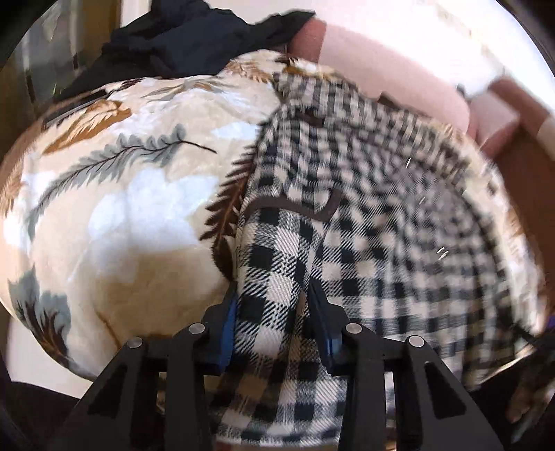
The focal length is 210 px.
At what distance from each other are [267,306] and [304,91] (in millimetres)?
346

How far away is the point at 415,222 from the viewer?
0.642 feet

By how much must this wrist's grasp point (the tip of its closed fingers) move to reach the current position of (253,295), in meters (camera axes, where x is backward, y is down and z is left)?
(0.023, -0.002, 0.012)

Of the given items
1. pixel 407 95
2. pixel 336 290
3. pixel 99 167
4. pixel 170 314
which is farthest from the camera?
pixel 407 95

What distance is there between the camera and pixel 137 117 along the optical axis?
218 millimetres

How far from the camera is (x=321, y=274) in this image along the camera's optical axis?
0.14 meters

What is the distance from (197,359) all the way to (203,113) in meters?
0.25

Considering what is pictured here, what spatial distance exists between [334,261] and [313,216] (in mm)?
36

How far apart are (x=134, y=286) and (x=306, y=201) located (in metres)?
0.14

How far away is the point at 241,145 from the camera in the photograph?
0.21 meters

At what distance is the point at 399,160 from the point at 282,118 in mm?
181

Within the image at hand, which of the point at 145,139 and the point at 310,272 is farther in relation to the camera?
the point at 145,139

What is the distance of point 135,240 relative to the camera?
0.430ft

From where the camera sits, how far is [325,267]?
149mm

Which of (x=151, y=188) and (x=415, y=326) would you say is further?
(x=151, y=188)

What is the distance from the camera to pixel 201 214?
15.5 cm

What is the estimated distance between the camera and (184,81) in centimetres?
30.3

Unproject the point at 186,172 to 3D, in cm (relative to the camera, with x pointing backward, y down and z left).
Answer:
(-17.4, -5.4, 8.1)

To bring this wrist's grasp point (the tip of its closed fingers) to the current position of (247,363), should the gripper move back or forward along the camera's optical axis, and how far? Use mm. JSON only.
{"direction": "back", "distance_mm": 40}

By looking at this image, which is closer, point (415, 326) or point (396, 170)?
point (415, 326)

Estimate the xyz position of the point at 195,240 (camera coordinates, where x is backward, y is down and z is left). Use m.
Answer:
(-0.143, 0.006, 0.057)

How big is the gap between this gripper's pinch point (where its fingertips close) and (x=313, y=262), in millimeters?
33

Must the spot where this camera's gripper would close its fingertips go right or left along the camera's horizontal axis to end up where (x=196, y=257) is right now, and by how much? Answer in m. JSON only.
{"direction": "left", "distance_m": 0.054}

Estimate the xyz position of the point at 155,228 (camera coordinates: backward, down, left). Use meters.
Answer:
(-0.139, -0.003, 0.088)

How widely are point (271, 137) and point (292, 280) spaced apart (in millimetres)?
166

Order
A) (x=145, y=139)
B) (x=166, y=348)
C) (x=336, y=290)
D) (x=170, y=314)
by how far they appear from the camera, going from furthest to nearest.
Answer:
1. (x=145, y=139)
2. (x=336, y=290)
3. (x=170, y=314)
4. (x=166, y=348)

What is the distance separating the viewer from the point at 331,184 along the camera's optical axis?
0.20m
